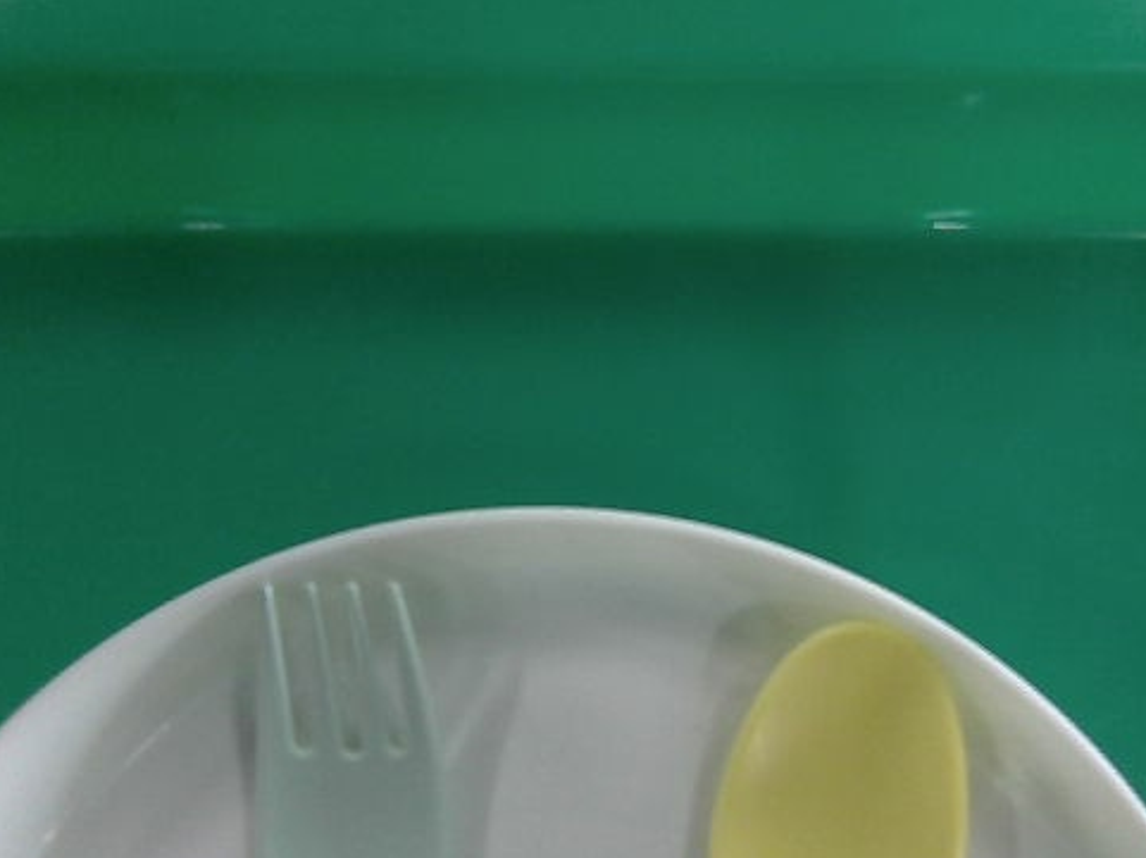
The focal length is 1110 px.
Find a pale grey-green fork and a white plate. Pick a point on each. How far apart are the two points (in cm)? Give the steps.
Pale grey-green fork: pixel (341, 854), depth ≈ 15.3 cm
White plate: pixel (570, 685), depth ≈ 15.7 cm
Offset across the image ≈ 3.9 cm
Depth offset = 15.7 - 15.3 = 0.4 cm
Straight-line distance = √(offset across the image² + depth offset²) = √(3.9² + 0.4²) = 3.9 cm
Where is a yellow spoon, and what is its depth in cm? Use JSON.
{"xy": [842, 830], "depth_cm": 14.8}
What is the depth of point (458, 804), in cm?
15.5
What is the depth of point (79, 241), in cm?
15.8
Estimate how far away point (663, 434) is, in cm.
15.9
